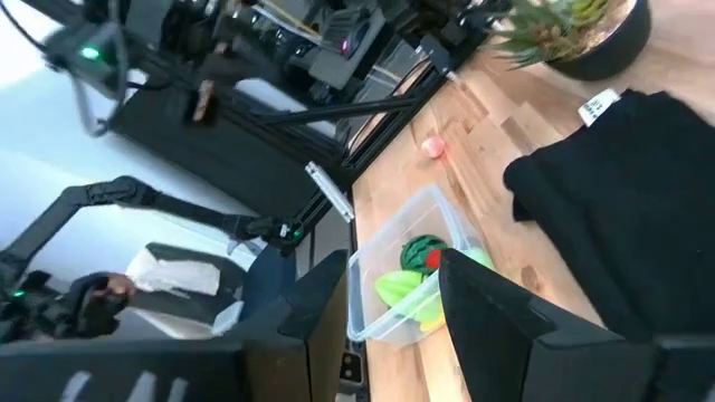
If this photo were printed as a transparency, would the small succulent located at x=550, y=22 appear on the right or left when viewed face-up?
right

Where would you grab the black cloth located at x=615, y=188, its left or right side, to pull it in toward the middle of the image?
left

